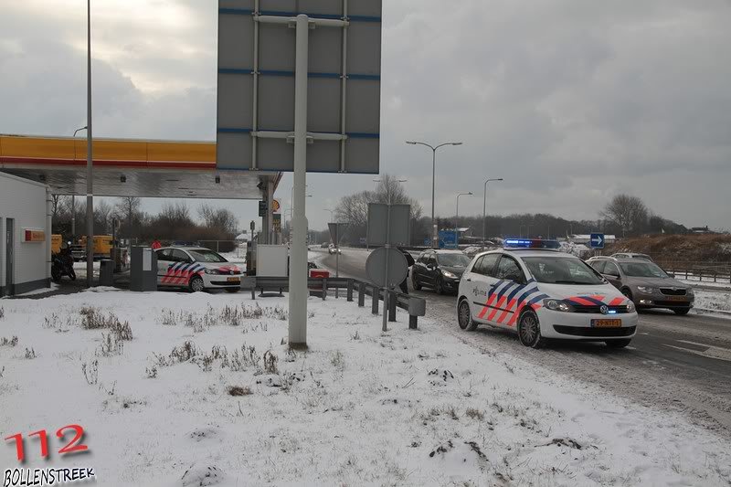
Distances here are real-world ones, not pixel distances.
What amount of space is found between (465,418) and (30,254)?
17642 mm

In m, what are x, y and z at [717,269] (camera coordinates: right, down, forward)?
(22.21, 1.61, 37.69)

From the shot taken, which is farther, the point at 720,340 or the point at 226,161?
the point at 720,340

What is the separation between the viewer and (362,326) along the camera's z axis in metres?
10.7

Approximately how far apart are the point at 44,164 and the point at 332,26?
682 inches

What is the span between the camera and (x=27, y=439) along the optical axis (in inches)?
184

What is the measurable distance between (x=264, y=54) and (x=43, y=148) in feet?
53.6

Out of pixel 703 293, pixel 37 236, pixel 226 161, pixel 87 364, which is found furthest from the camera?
pixel 703 293

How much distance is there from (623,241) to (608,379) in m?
65.1

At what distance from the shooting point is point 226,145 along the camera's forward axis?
8.45 metres

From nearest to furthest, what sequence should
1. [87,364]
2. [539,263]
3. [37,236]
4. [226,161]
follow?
1. [87,364]
2. [226,161]
3. [539,263]
4. [37,236]

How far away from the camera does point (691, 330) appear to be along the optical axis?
13.0 metres

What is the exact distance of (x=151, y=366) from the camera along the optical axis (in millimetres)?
7070

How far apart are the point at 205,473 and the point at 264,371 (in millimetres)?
2754

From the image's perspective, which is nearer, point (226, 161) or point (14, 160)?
point (226, 161)

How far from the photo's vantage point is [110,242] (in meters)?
39.0

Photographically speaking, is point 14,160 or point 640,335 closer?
point 640,335

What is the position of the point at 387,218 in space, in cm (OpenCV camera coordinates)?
(38, -41, 1003)

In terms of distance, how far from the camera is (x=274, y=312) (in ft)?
40.7

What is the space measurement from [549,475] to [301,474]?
5.71ft

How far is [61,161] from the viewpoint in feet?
71.1

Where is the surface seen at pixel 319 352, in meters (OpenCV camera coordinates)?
(-0.61, 1.43, 7.85)

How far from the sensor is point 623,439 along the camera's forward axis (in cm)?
495
